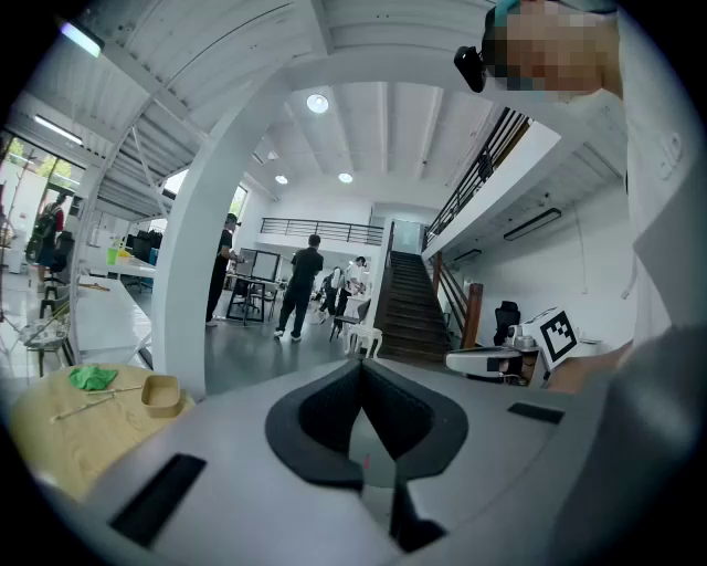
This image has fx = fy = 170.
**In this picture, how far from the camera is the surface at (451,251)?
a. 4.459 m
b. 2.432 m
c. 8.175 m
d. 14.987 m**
a.

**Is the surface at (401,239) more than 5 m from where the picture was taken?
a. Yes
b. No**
a.

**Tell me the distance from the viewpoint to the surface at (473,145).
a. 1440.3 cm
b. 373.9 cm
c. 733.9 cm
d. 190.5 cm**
b.

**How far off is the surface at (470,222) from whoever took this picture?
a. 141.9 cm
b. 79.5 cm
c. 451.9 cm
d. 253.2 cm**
d.

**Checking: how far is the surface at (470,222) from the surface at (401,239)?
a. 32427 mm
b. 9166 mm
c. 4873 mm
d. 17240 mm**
c.

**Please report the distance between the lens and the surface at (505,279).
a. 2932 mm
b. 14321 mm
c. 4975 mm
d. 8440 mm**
a.

